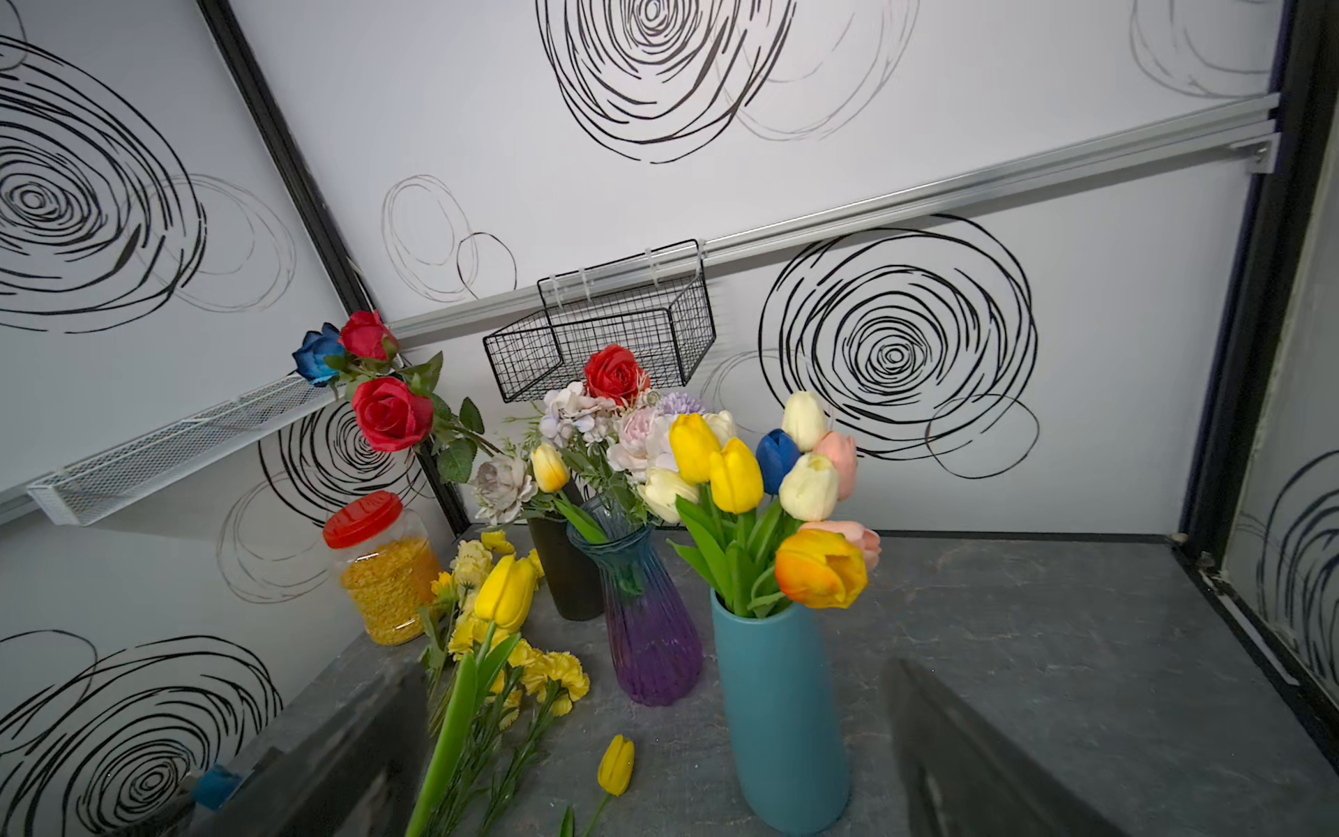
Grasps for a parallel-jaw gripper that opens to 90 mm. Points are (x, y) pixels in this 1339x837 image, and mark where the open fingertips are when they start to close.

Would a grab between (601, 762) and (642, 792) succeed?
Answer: Yes

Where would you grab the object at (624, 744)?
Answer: [[596, 760], [646, 796]]

